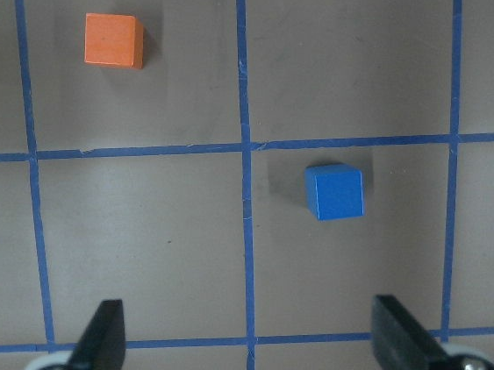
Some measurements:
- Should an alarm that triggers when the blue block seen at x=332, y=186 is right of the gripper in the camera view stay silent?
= no
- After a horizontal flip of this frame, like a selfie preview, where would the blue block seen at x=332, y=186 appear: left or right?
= left
